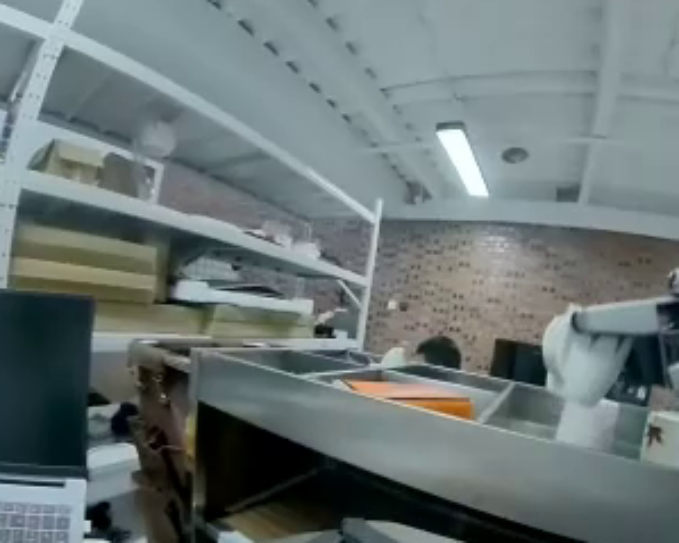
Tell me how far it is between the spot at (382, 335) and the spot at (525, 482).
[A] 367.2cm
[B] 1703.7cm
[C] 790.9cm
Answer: [A]
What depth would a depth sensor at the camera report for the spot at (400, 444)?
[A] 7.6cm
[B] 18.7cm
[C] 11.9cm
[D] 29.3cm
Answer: [D]
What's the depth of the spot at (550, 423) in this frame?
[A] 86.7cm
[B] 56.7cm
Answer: [B]
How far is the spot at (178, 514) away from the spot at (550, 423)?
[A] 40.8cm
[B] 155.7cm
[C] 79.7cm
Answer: [C]
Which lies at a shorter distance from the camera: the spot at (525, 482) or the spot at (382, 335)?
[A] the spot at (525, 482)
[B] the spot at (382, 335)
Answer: [A]
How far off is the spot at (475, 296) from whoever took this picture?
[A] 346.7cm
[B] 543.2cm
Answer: [A]
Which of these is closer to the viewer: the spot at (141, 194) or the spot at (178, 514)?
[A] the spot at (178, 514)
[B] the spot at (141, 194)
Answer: [A]
